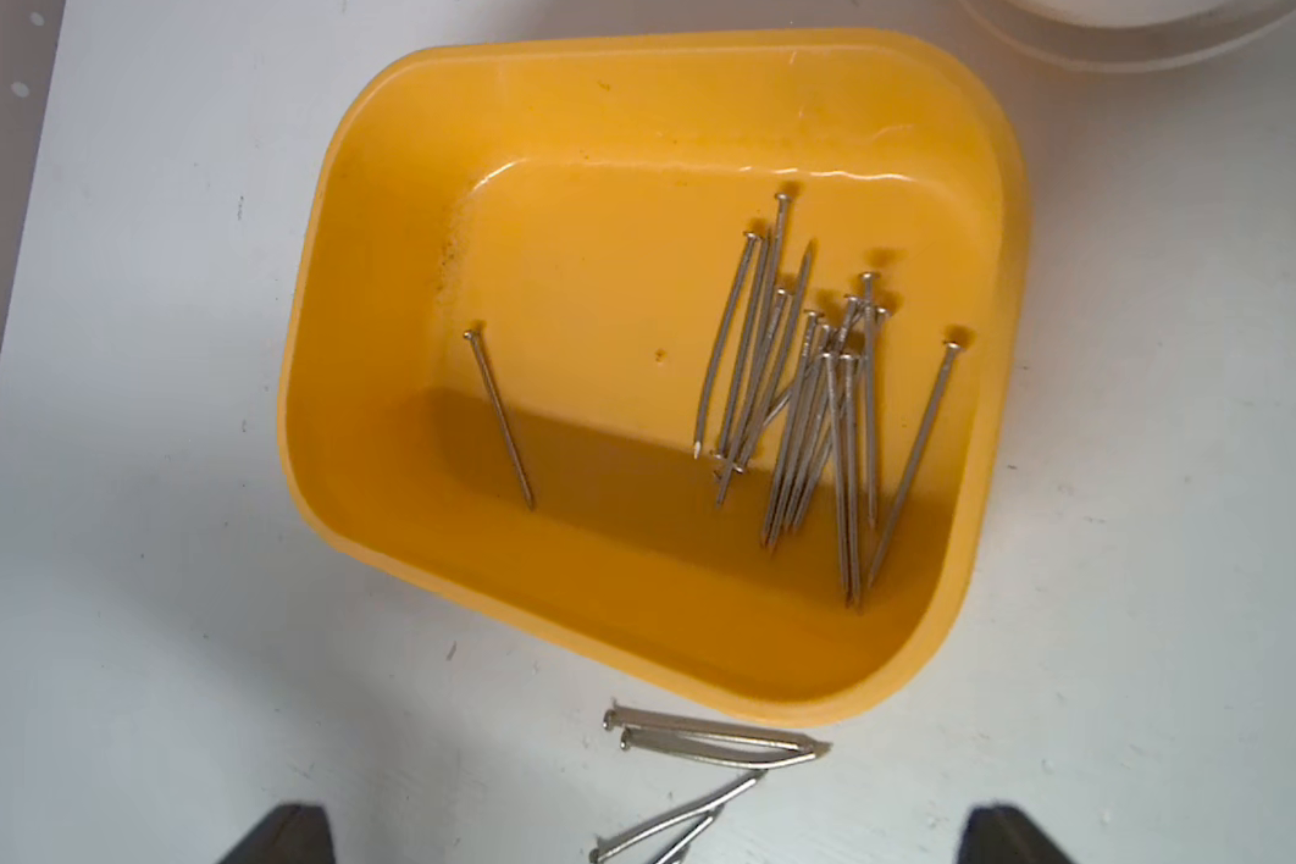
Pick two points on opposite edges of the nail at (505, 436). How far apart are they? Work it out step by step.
True size ≈ 7.3 cm
Edge pixels: (470, 328), (530, 509)
Apparent size = √((530 - 470)² + (509 - 328)²) = 191 px
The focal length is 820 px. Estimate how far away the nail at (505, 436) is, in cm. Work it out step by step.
Distance from the camera = focal length · true size / apparent size = 820 · 7.3 / 191 = 31.3 cm
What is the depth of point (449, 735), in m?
0.329
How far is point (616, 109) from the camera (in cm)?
27.8
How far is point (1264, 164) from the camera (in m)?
0.218
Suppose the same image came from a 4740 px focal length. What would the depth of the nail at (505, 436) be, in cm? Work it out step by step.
Distance from the camera = focal length · true size / apparent size = 4740 · 7.3 / 191 = 181.2 cm
